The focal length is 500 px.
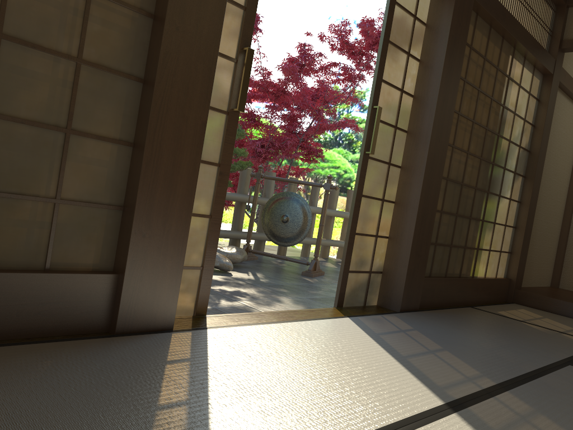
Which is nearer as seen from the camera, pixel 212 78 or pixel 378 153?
pixel 212 78

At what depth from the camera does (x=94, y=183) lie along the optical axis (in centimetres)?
185

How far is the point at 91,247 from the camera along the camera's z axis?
73.8 inches

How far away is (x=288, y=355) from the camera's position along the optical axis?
1977 mm

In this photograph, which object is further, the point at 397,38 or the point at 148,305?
the point at 397,38

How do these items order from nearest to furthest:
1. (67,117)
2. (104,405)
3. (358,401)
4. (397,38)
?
(104,405) < (358,401) < (67,117) < (397,38)

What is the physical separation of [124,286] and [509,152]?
12.5ft

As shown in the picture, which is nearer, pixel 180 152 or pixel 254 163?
pixel 180 152

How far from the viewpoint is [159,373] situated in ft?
5.16

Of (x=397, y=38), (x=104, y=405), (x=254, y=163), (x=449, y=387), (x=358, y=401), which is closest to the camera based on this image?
(x=104, y=405)

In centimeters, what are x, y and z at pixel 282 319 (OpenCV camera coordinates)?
(-2, 55, 259)

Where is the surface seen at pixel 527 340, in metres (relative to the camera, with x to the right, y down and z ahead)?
(1.50, 0.78, 3.09)

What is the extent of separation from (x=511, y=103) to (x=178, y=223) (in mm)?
3522

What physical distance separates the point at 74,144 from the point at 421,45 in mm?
2559

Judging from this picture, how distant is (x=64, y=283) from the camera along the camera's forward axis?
1773 millimetres

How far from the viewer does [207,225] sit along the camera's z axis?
93.6 inches

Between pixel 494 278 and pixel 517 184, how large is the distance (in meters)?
0.93

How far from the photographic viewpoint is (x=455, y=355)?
243 cm

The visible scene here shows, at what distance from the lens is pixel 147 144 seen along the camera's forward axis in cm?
187

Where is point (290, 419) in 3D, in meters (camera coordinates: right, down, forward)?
(0.01, 0.58, 1.41)

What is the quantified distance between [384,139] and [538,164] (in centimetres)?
231

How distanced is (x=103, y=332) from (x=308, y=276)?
3.20m

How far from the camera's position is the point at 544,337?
327cm
